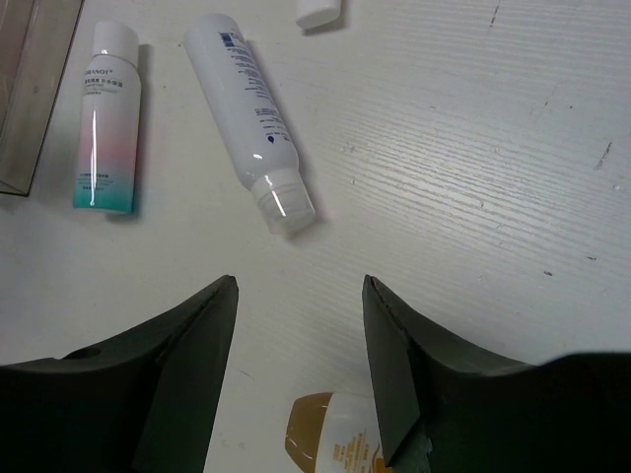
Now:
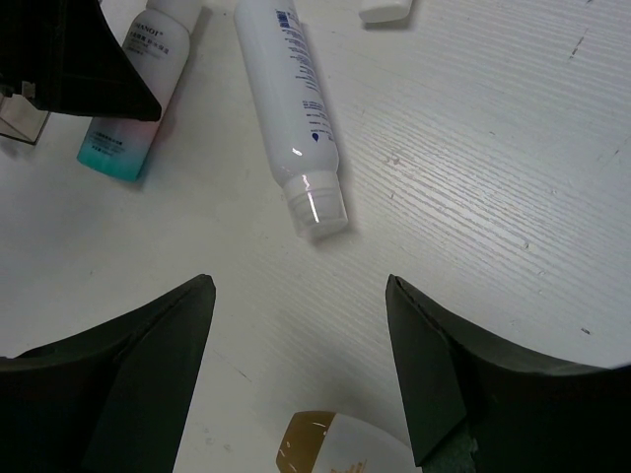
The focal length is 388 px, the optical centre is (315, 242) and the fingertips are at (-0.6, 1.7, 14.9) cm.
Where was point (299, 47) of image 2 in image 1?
[245, 62]
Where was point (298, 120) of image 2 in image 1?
[253, 127]
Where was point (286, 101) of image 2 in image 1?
[241, 112]
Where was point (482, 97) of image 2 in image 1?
[419, 76]
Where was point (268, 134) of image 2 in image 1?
[229, 145]
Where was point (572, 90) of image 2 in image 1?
[497, 55]
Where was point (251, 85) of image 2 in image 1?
[208, 103]
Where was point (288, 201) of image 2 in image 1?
[257, 202]
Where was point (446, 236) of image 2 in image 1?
[407, 210]
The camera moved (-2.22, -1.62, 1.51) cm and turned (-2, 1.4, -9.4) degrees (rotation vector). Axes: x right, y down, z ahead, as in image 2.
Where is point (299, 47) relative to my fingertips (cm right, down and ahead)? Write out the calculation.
Same point in image 1: (245, 62)
Lens distortion: small
Without the rotation = (245, 62) rotated by (2, -1.4, 9.4) degrees = (266, 35)
Shift in x = 266 − 299 = -33 px
Pixels from centre = 266 − 315 = -49 px
Depth = (focal length × move right − pixels from centre × move ahead) ÷ shift = (388 × (-2.22) − (-49) × 1.51) ÷ (-33) = (-861.36 − (-73.99)) ÷ (-33) = -787.37 ÷ (-33) = 23.9 cm
Right of the camera = (x − centre x) × depth ÷ focal length = (299 − 315) × 23.9 ÷ 388 = -1.0 cm
Down from the camera = (y − centre y) × depth ÷ focal length = (47 − 242) × 23.9 ÷ 388 = -12.0 cm
Offset = (right, down, depth) − fingertips = (-1.0, -12.0, 23.9) − (-0.6, 1.7, 14.9) = (-0.4, -13.7, 9.0) cm
Is that point where the fingertips would close? no
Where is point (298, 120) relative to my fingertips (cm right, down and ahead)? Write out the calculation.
Same point in image 1: (253, 127)
Lens distortion: small
Without the rotation = (253, 127) rotated by (2, -1.4, 9.4) degrees = (264, 102)
Shift in x = 264 − 298 = -34 px
Pixels from centre = 264 − 315 = -51 px
Depth = (focal length × move right − pixels from centre × move ahead) ÷ shift = (388 × (-2.22) − (-51) × 1.51) ÷ (-34) = (-861.36 − (-77.01)) ÷ (-34) = -784.35 ÷ (-34) = 23.1 cm
Right of the camera = (x − centre x) × depth ÷ focal length = (298 − 315) × 23.1 ÷ 388 = -1.0 cm
Down from the camera = (y − centre y) × depth ÷ focal length = (120 − 242) × 23.1 ÷ 388 = -7.3 cm
Offset = (right, down, depth) − fingertips = (-1.0, -7.3, 23.1) − (-0.6, 1.7, 14.9) = (-0.4, -9.0, 8.2) cm
Is that point where the fingertips would close? no
